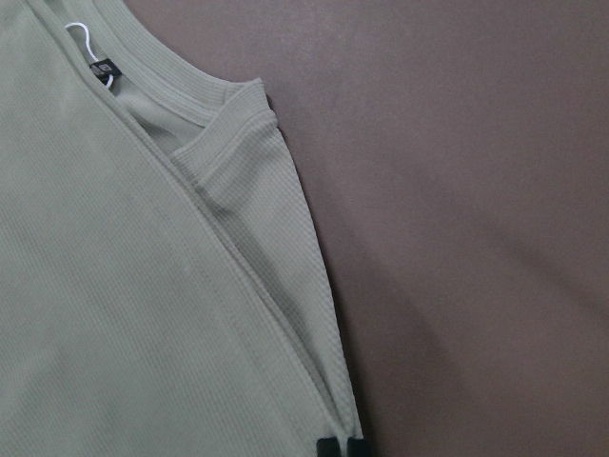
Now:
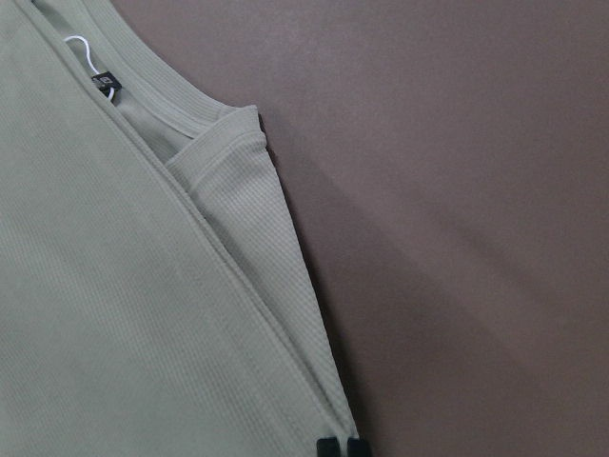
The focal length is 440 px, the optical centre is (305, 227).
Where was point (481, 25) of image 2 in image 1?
out of view
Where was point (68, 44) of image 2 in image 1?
[68, 30]
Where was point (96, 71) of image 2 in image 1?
[95, 59]
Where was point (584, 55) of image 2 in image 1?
out of view
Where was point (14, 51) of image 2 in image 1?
[10, 38]
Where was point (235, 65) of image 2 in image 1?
[246, 47]
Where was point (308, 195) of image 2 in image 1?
[327, 185]
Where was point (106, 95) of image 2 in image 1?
[106, 82]
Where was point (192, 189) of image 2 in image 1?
[199, 180]
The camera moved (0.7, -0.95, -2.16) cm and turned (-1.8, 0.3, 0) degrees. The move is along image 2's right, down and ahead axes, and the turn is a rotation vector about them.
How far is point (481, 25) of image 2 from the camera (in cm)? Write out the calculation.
Same point in image 1: out of view, so can't triangulate
Estimated depth ≈ 21.4 cm
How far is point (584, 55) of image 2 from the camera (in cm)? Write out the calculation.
Same point in image 1: out of view, so can't triangulate
Estimated depth ≈ 20.0 cm
